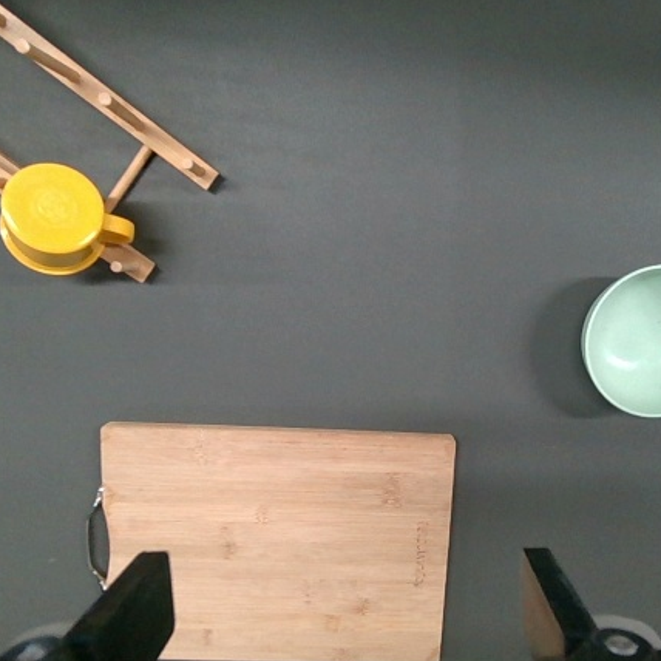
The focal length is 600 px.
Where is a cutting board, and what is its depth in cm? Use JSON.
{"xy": [305, 539], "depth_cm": 57.7}
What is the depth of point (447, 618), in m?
0.61
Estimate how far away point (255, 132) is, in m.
0.53
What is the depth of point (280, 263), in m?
0.55
